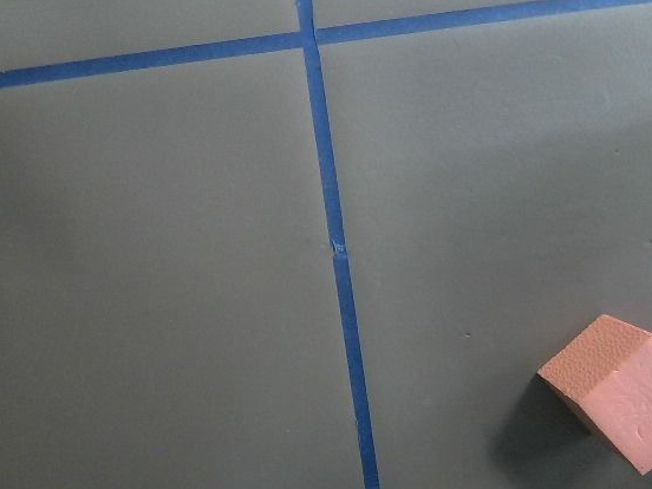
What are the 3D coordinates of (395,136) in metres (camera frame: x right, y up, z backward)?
(0.044, 0.069, -0.350)

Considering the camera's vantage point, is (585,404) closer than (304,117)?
Yes

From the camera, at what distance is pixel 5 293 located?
1.144ft

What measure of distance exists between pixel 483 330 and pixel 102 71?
29.1 cm

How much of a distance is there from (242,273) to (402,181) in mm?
118

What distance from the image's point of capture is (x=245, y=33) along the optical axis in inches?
13.51

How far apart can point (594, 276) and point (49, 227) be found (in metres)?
0.352

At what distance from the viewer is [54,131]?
344 millimetres

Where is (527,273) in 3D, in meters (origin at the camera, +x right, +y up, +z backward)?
(0.132, -0.019, -0.358)

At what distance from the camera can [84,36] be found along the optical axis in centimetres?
34.0

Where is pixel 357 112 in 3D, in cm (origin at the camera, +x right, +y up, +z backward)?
(2.0, 8.3, -34.8)

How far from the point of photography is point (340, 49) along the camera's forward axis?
1.133 ft

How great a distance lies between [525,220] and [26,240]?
12.48 inches

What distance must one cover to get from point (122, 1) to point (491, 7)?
0.228m

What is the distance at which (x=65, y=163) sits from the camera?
0.345m

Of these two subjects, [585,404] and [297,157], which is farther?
[297,157]

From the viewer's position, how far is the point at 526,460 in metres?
0.366

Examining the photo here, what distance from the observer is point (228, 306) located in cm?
35.4

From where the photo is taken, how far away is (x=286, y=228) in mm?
352

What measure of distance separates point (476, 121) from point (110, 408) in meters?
0.299

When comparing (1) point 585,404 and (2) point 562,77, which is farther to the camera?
(2) point 562,77
